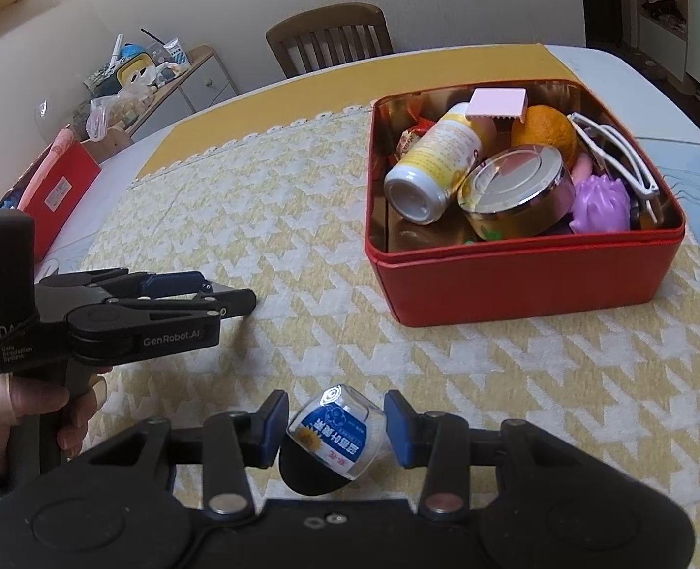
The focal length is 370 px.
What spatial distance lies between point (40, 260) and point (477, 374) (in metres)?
0.79

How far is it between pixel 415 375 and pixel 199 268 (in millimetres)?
222

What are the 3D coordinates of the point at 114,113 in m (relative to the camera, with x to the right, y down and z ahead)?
(-0.569, -0.435, 0.695)

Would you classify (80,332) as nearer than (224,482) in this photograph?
No

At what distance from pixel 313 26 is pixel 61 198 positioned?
874mm

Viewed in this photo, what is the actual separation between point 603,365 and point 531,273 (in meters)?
0.07

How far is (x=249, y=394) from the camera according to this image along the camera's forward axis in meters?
0.23

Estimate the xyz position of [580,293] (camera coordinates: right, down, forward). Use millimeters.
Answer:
(128, 2, 175)

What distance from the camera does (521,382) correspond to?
0.583ft

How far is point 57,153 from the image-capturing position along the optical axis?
0.55 m

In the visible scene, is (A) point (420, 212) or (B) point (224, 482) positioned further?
(A) point (420, 212)

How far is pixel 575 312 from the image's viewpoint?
189 millimetres

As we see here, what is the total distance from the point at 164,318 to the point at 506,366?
18.9 centimetres

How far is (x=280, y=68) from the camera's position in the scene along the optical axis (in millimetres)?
1141

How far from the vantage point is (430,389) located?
19.2cm

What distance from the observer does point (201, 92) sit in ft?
3.27

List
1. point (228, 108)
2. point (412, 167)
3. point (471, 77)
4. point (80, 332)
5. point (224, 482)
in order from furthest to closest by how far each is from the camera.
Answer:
point (228, 108), point (471, 77), point (412, 167), point (80, 332), point (224, 482)

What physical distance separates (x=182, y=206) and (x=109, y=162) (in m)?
0.52

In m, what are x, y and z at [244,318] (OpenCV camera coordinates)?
(-0.079, 0.025, 0.265)

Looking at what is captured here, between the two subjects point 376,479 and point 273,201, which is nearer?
point 376,479

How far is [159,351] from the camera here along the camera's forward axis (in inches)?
6.63

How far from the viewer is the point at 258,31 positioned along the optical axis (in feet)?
3.33

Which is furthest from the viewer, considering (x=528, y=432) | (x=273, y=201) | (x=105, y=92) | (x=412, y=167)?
(x=105, y=92)
